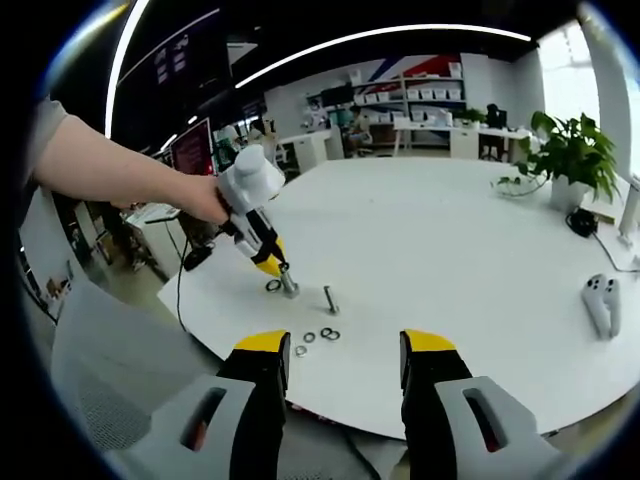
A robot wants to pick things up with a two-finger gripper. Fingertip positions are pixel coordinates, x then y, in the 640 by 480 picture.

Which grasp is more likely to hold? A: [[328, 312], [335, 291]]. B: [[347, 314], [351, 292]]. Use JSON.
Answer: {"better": "A", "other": "misses"}

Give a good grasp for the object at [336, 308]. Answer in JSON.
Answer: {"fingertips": [[321, 305], [340, 297]]}

